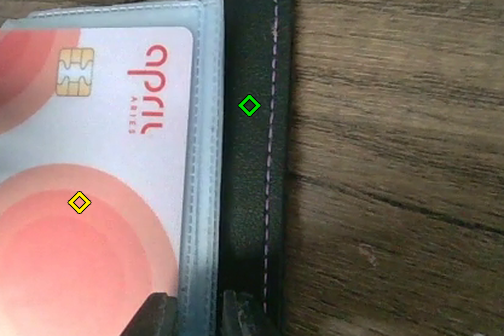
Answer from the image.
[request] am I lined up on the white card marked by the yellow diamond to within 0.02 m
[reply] Nope
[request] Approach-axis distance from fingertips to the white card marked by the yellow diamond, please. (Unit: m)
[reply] 0.017 m
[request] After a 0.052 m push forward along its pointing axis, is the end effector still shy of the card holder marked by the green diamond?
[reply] Nope
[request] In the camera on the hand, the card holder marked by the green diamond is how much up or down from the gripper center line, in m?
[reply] Up by 0.038 m
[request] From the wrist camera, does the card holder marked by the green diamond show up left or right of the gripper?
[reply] Right
